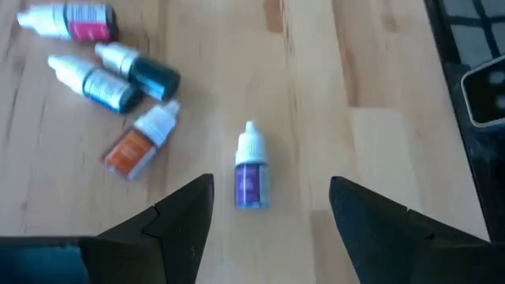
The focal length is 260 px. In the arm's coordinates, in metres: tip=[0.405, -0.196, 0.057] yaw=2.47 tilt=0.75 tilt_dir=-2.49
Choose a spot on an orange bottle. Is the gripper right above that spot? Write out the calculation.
Orange bottle: pixel (138, 143)
Where the gripper would land: (261, 199)
Offset right in the image ≈ -0.064 m
Offset up in the image ≈ 0.024 m
Image right, in the arm's axes = (cos(yaw), sin(yaw)) = (cos(2.47), sin(2.47)) = (-0.783, 0.622)
Image up, in the arm's axes = (-sin(yaw), cos(yaw)) = (-0.622, -0.783)
Move = offset right · image right + offset up · image up = -0.064 · (-0.783, 0.622) + 0.024 · (-0.622, -0.783) = (0.035, -0.059) m
Target = tip + move = (0.405, -0.196) + (0.035, -0.059) = (0.440, -0.255) m
Length of the move = √(0.035² + (-0.059)²) = 0.069 m
Lined up (within 0.02 m)? 0.069 ≥ 0.02, so no
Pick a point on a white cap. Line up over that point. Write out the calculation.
White cap: pixel (251, 147)
Where the gripper would land: (261, 199)
Offset right in the image ≈ -0.006 m
Offset up in the image ≈ 0.027 m
Image right, in the arm's axes = (cos(yaw), sin(yaw)) = (cos(2.47), sin(2.47)) = (-0.783, 0.622)
Image up, in the arm's axes = (-sin(yaw), cos(yaw)) = (-0.622, -0.783)
Move = offset right · image right + offset up · image up = -0.006 · (-0.783, 0.622) + 0.027 · (-0.622, -0.783) = (-0.012, -0.025) m
Target = tip + move = (0.405, -0.196) + (-0.012, -0.025) = (0.393, -0.221) m
Length of the move = √((-0.012)² + (-0.025)²) = 0.028 m
Lined up before moving (within 0.02 m)? 0.028 ≥ 0.02, so no
